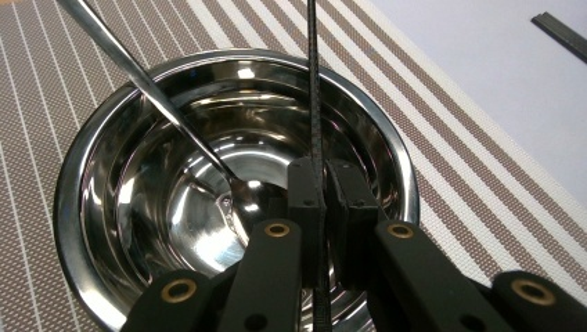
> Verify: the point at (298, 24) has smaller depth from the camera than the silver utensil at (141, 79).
nope
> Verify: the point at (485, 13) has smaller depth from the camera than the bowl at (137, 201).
nope
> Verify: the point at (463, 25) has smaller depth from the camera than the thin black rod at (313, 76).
nope
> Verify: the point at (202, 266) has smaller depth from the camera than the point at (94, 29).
nope
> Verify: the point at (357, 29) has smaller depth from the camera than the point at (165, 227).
nope
